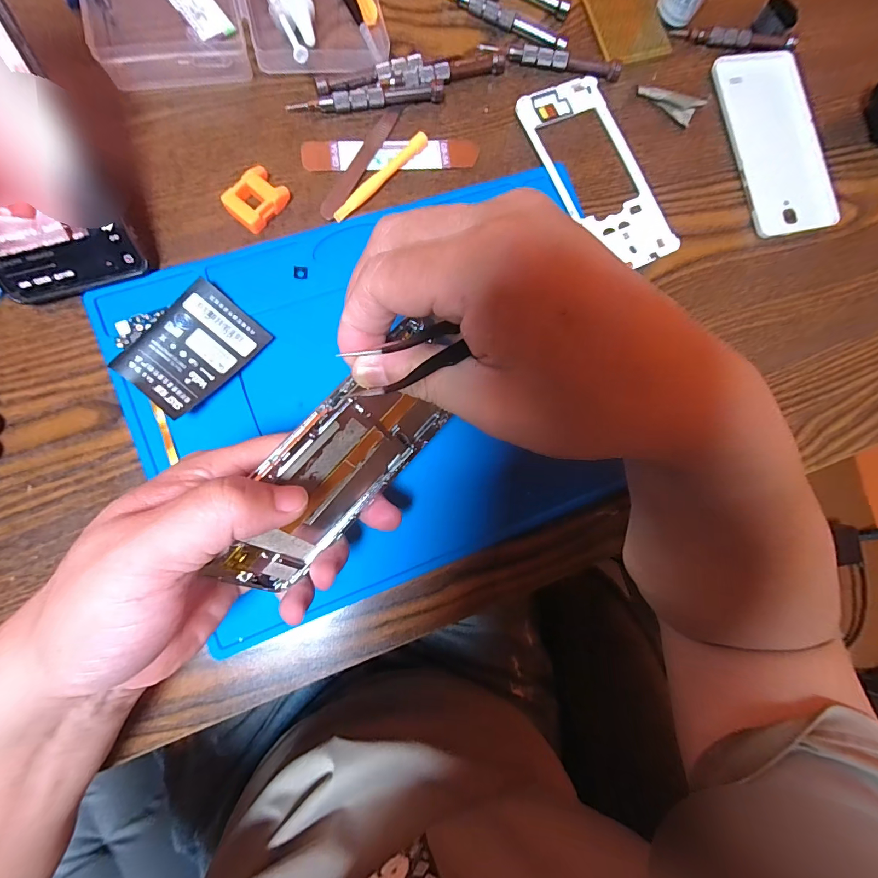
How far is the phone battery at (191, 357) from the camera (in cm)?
23.7
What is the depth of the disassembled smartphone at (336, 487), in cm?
19.0
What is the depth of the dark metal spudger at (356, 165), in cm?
26.8
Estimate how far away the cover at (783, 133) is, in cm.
31.1
